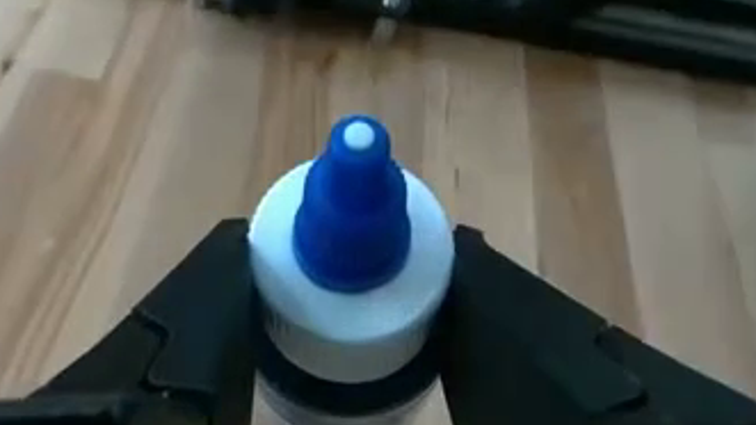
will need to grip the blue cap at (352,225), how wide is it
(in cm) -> 1.2 cm
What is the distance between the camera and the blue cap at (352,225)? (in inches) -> 3.2 in
